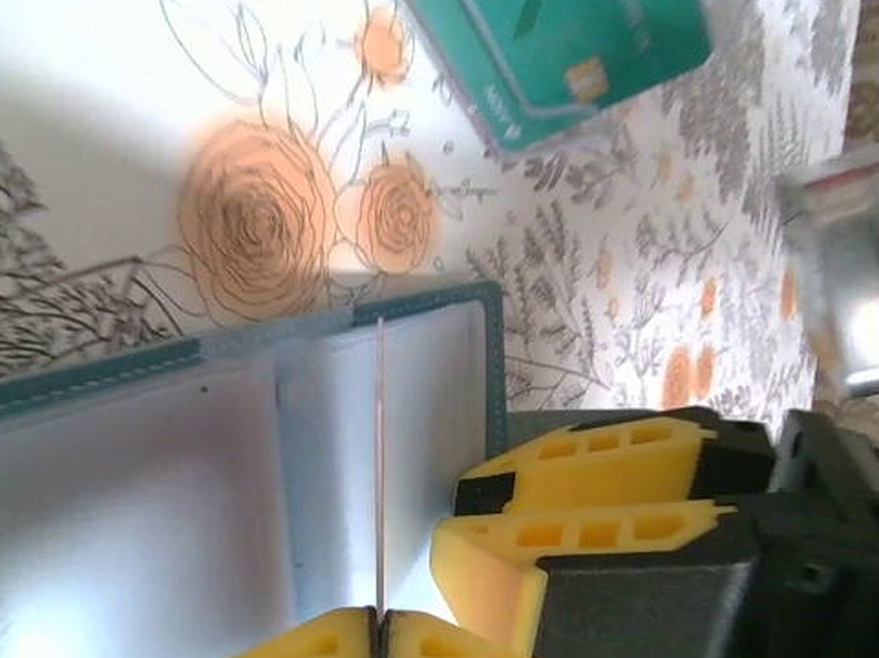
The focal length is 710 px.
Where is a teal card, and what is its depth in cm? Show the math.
Pixel: (560, 30)
Edge pixels: (435, 49), (709, 49)
Apparent size = 709 - 435 = 274 px
Real size: about 6.6 cm
Distance = focal length * real size / apparent size = 710 * 6.6 / 274 = 17.1 cm
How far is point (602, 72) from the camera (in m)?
0.18
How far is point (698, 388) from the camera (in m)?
0.36
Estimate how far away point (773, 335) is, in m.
0.47
